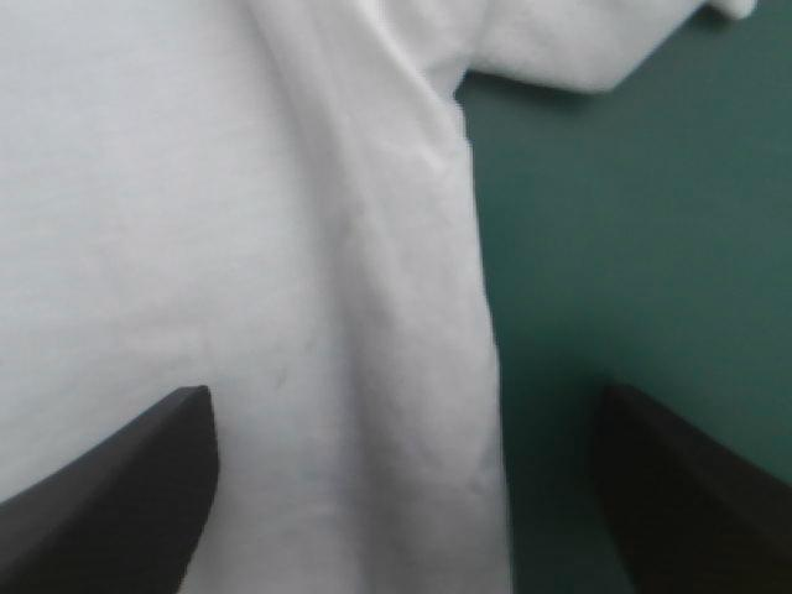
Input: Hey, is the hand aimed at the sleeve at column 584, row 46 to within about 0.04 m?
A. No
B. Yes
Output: A
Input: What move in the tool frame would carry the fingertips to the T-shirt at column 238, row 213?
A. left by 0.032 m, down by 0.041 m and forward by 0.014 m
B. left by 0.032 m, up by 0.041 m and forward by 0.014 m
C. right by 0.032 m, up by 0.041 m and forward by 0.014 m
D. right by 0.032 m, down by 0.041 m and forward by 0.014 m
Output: B
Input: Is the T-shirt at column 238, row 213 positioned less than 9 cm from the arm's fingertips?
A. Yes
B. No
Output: A
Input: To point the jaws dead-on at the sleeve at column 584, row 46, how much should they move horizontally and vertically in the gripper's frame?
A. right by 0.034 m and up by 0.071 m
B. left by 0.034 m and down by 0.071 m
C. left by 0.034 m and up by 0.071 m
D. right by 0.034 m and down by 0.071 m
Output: A
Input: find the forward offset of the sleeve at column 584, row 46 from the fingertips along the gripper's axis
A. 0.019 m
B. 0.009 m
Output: A
